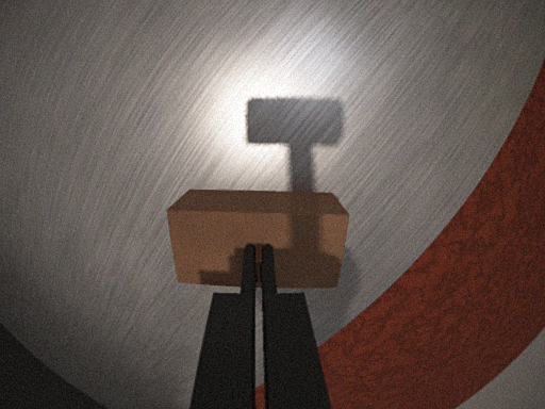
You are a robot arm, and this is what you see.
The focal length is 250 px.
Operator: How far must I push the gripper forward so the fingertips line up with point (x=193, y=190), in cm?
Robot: 5.2 cm.
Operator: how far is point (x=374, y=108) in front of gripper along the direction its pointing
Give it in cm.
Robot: 4.8 cm.
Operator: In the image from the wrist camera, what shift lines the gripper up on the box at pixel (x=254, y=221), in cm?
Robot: Left 0.2 cm and up 2.2 cm.
